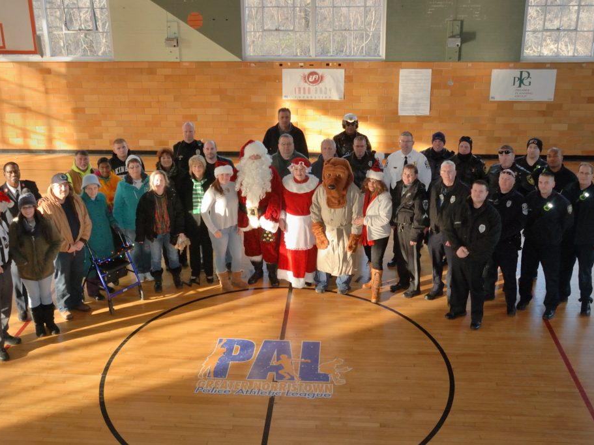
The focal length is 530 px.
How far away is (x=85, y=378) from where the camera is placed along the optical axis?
191 inches

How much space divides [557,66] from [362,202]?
9193 millimetres

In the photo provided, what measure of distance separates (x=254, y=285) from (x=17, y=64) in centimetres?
1066

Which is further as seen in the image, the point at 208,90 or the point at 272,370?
the point at 208,90

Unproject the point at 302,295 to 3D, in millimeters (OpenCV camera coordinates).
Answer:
(62, 886, 6487)

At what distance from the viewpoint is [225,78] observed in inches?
524

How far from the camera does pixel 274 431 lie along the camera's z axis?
13.7 ft

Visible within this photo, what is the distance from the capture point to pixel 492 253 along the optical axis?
5.70m

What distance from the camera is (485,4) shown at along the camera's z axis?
12.3m

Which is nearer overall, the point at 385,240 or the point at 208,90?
the point at 385,240

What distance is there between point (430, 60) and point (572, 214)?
8.18 m

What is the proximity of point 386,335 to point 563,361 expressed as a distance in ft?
5.45

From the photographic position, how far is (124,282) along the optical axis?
6886 millimetres

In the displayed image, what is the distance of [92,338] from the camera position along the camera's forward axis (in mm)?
5536

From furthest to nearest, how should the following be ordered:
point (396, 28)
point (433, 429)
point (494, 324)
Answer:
point (396, 28)
point (494, 324)
point (433, 429)

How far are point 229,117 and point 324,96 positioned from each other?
245 cm

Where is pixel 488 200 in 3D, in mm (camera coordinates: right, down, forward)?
(1967, -221, 5529)

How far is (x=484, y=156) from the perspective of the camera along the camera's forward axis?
13480mm

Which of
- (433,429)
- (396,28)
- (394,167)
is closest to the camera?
(433,429)

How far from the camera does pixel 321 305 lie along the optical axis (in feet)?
20.5

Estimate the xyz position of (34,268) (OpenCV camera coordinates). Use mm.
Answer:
(-2569, 447, 5187)

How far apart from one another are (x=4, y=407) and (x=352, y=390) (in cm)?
297
